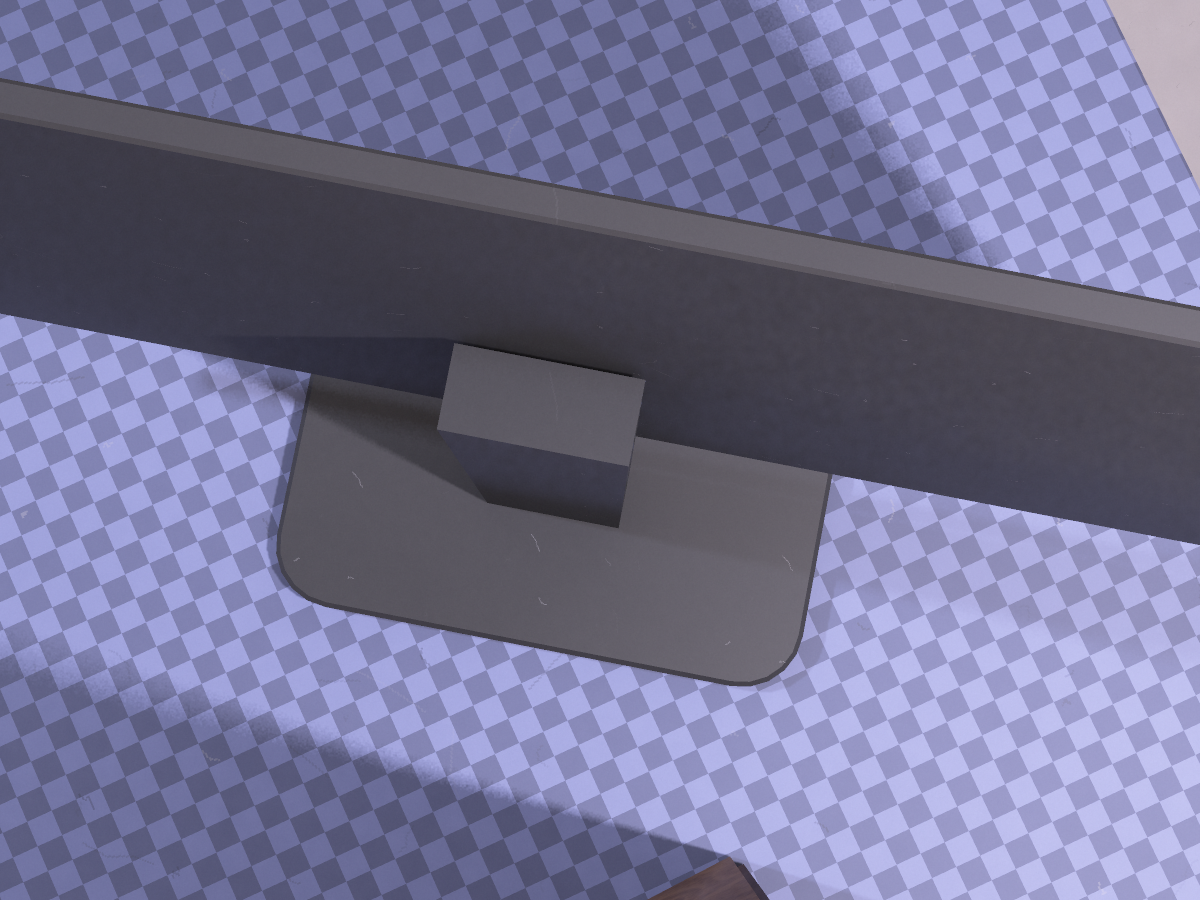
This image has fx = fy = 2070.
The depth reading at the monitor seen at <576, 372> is 58.4 cm.
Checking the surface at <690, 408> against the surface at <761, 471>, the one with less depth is the surface at <690, 408>.
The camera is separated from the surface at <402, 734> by 85.1 cm.
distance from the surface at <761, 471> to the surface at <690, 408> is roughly 21.9 cm
